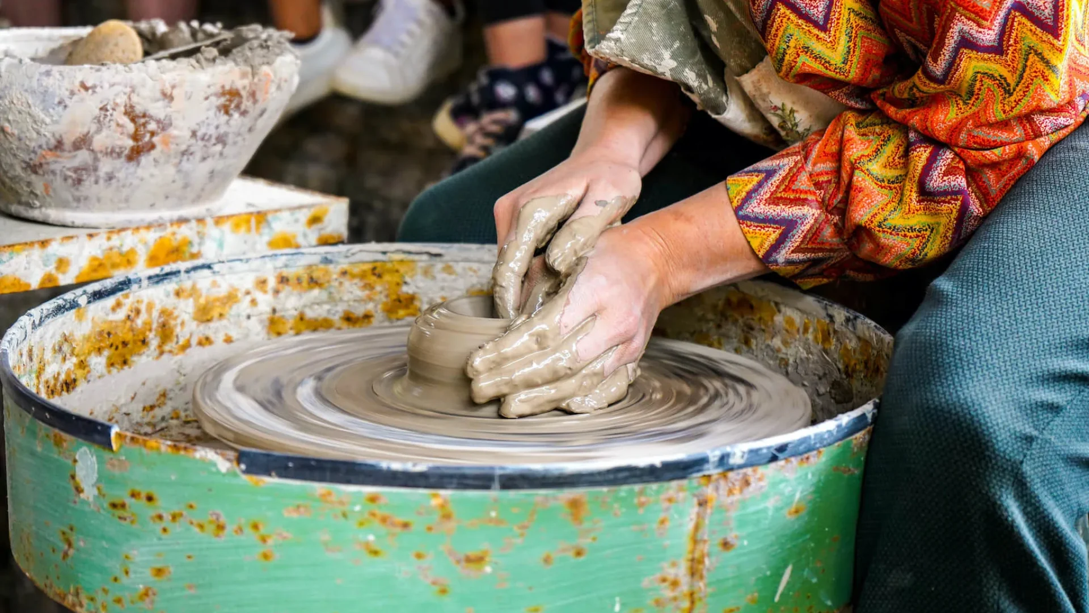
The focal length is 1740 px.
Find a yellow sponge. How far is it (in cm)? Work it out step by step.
Location: (108, 46)
Edge pixels: (68, 54), (139, 40)
Size in the image = sqrt((139 - 68)**2 + (54 - 40)**2) = 72 px
Physical size ~ 6.0 cm
Distance from the camera = focal length * physical size / size in the image = 1740 * 6.0 / 72 = 145.0 cm
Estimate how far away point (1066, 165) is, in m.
1.157
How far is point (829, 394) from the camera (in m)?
1.300
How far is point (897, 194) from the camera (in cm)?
119.3
